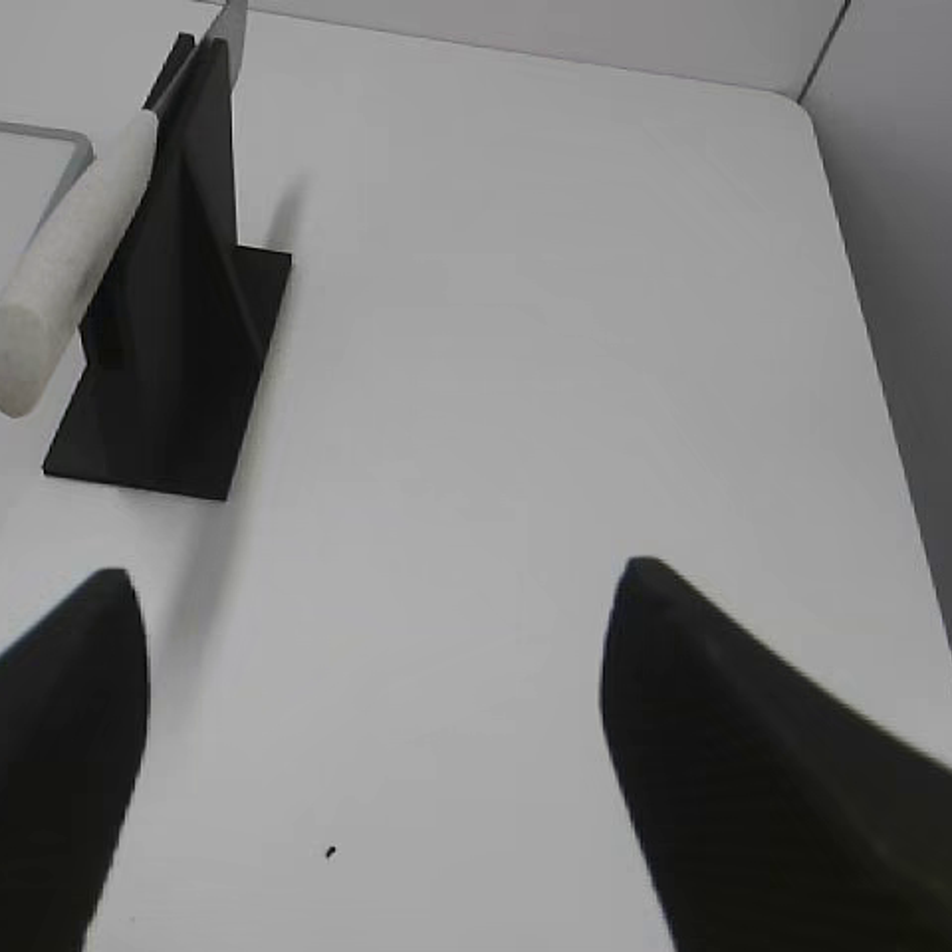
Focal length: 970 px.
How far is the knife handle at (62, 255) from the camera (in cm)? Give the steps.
True span ≈ 2.2 cm
Opposite edges: (34, 240), (103, 276)
Span in pixels = √((103 − 34)² + (276 − 240)²) = 78 px
Depth = focal length × true span ÷ span in pixels = 970 × 2.2 ÷ 78 = 27.4 cm
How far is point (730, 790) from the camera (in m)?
0.09
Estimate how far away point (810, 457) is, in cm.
45.5
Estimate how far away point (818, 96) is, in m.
0.65
